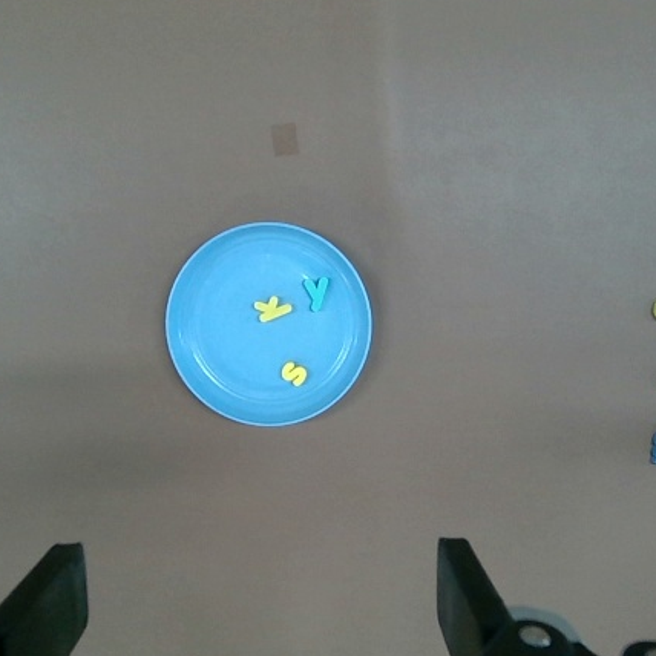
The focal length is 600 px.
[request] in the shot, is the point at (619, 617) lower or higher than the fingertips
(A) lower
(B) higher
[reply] A
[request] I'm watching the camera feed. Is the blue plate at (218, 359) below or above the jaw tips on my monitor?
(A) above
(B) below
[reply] A
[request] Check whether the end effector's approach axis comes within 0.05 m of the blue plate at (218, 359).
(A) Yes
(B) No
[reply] B
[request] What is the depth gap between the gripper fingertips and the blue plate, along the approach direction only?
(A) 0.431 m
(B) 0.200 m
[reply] A
